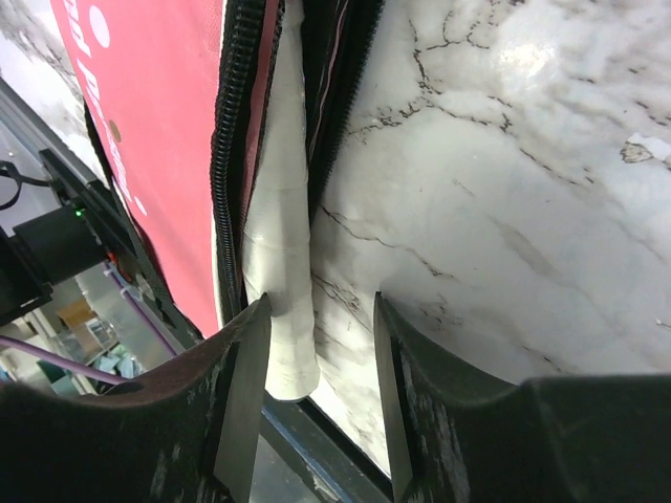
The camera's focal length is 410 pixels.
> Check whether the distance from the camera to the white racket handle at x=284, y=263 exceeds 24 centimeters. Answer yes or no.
no
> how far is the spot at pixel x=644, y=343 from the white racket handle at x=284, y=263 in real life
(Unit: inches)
The distance is about 4.0 inches.
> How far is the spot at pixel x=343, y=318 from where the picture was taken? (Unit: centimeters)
The depth is 17.5 centimeters.
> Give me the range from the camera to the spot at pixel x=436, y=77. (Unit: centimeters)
9.2 centimeters or so.
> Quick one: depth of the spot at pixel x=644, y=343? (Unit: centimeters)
Maybe 9.0 centimeters.
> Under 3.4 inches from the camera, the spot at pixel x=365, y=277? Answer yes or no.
no
